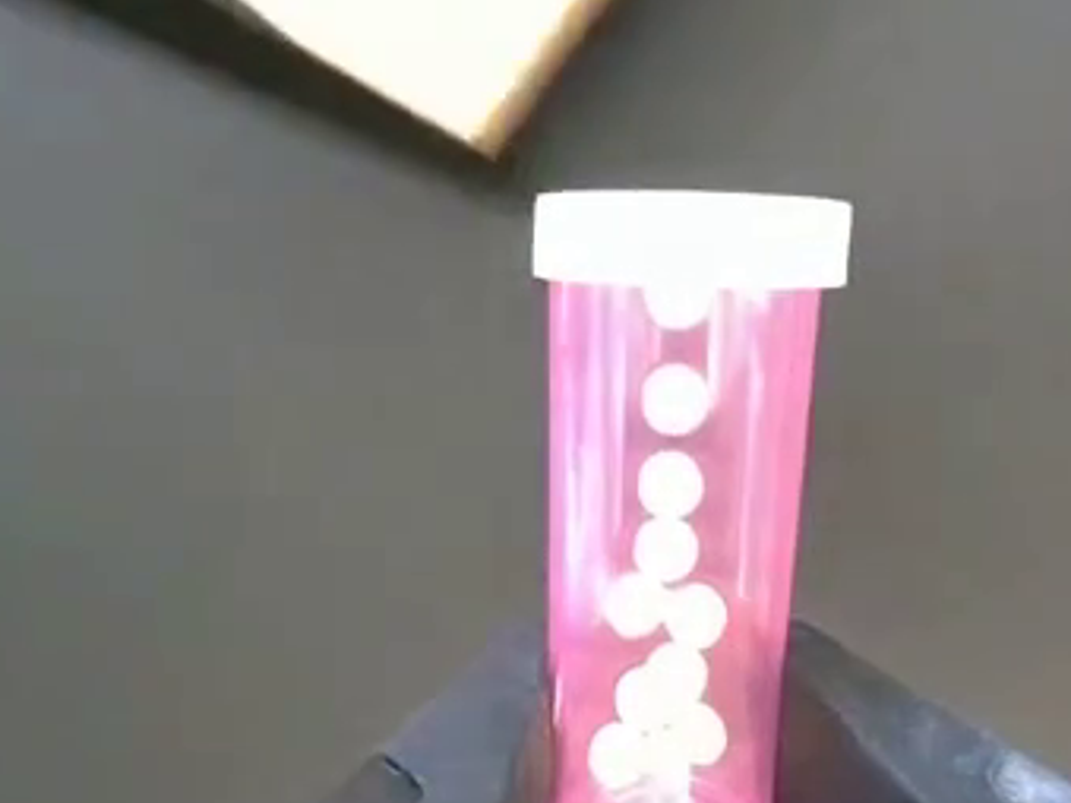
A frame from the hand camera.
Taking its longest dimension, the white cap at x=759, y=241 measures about 2.6cm.
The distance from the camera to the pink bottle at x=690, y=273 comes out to 8.2cm.
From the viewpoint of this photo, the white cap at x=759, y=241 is 8.1cm away.
